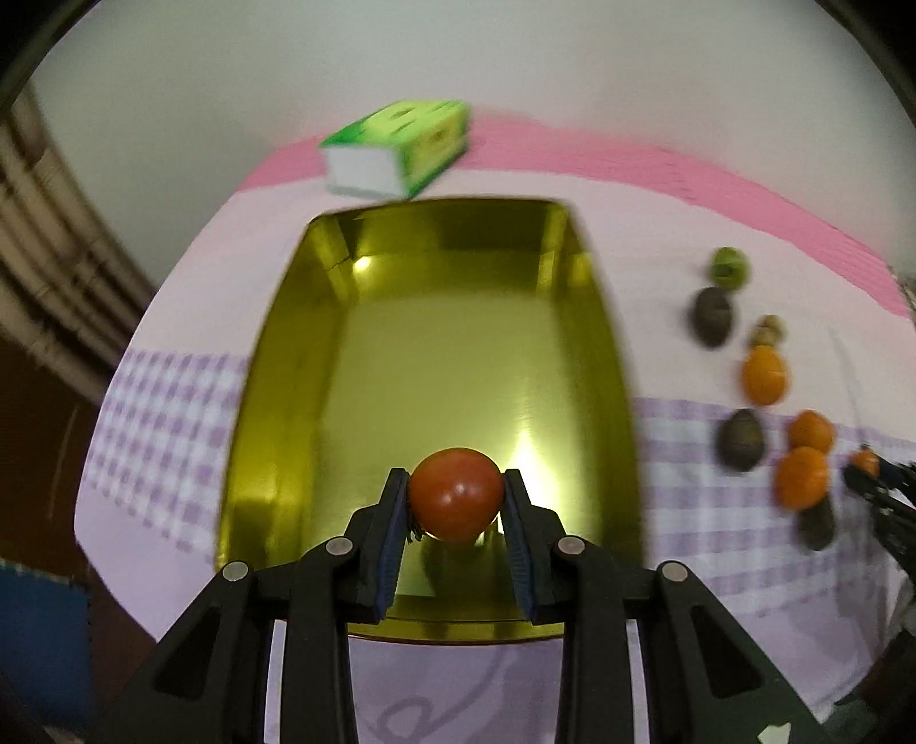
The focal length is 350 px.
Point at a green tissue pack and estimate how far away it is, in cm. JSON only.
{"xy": [398, 146], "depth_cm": 24.0}
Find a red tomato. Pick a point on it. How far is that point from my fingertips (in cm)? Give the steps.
Where the fingertips would meet: pixel (454, 481), depth ≈ 13.1 cm
Red tomato: pixel (455, 493), depth ≈ 10.1 cm
Forward = object depth - fingertip depth = 10.1 - 13.1 = -3.0 cm
Right of the fingertips ≈ 0.0 cm
Down from the fingertips ≈ -0.4 cm
Total distance = √(forward² + right² + down²) = √((-3.0)² + 0.0² + (-0.4)²) = 3.0 cm
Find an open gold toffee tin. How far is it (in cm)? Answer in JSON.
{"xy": [435, 355], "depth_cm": 20.4}
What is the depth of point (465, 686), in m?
0.122
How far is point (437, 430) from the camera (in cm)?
18.3
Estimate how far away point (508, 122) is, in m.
0.371
